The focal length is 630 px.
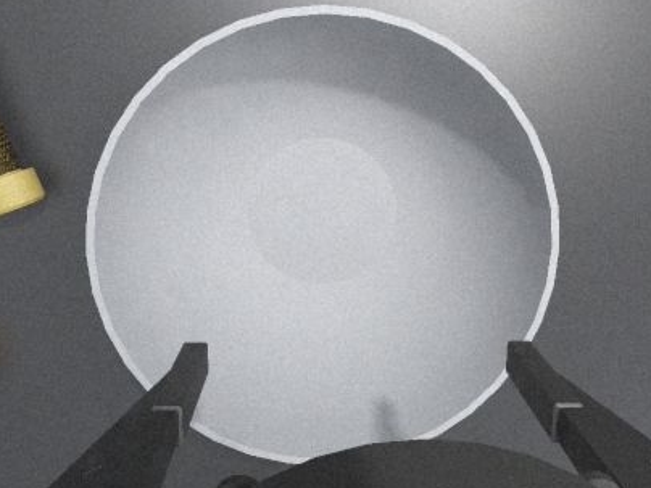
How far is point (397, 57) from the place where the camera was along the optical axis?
25.3 cm

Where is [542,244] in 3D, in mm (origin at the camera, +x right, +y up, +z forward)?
(86, 0, 251)

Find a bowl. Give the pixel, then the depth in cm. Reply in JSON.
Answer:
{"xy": [324, 231], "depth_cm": 31.0}

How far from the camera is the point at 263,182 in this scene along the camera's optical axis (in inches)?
11.93

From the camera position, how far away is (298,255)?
1.026 ft

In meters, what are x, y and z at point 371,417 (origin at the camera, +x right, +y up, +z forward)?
(0.020, -0.075, 0.281)

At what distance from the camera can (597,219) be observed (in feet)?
1.039

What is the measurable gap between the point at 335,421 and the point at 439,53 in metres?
0.161

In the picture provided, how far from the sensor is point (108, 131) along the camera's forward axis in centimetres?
29.8

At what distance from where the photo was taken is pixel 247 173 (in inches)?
11.82

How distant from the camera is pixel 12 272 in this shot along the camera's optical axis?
1.034ft

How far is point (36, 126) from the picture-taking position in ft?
0.974
